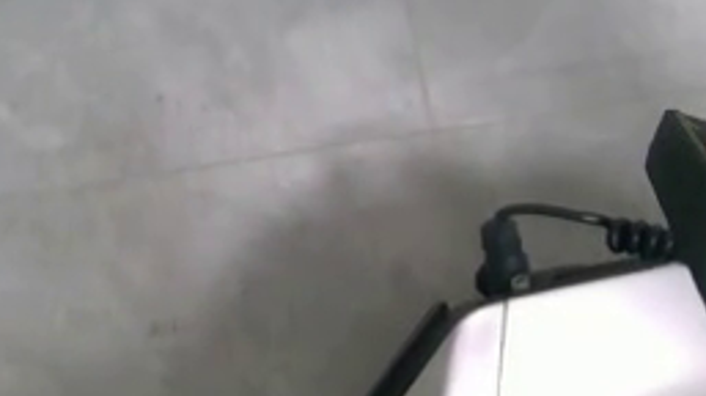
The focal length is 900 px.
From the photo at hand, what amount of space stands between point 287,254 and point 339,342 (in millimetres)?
86

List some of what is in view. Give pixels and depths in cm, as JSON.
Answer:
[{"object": "floor", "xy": [201, 94], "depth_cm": 78.4}]

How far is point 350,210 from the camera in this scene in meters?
0.785

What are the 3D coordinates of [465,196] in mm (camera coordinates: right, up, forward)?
(93, 2, 796)

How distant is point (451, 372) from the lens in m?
0.497

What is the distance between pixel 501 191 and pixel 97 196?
350 mm

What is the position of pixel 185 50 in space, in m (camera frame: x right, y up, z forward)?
(-0.152, 0.131, 0.786)

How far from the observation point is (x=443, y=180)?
796mm

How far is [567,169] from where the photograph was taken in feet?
2.652

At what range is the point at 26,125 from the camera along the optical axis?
0.761 m

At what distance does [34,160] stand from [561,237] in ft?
1.511

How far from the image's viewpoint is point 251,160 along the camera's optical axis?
0.781 metres

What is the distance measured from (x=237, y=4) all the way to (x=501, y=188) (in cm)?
28.3

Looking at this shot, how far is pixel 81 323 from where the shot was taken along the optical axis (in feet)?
2.456

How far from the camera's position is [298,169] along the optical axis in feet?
2.576
